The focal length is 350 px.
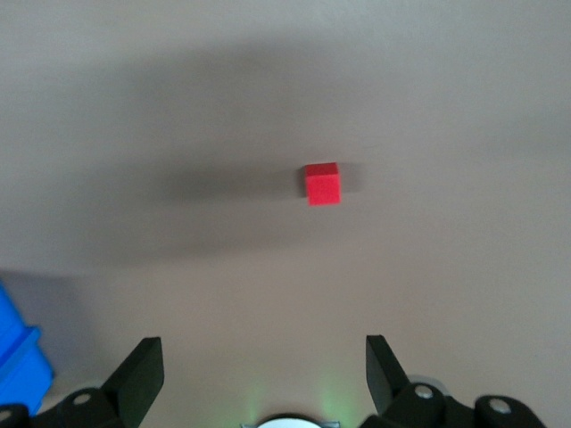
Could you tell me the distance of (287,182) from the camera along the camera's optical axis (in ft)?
1.34

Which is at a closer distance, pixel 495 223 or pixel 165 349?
pixel 495 223

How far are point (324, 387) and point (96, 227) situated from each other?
0.44m

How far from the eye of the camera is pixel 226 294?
19.49 inches

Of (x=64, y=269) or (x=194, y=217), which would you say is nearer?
(x=194, y=217)

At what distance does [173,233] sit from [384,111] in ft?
0.97

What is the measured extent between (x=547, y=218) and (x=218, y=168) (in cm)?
40.2

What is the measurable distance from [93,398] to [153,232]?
366mm

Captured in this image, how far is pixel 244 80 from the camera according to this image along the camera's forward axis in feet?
1.16

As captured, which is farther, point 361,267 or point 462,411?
point 361,267

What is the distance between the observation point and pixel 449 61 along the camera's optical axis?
0.34 meters

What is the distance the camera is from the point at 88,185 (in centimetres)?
41.9

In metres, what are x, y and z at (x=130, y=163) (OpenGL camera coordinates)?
(-0.184, 0.061, -0.403)

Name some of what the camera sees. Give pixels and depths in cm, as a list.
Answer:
- red cube [322, 184]: 37.4 cm

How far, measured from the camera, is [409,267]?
0.46 m

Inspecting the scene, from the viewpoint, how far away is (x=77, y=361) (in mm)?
581

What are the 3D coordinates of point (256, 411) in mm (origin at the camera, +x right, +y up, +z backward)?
(-57, -361, -630)

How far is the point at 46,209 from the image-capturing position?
439 millimetres
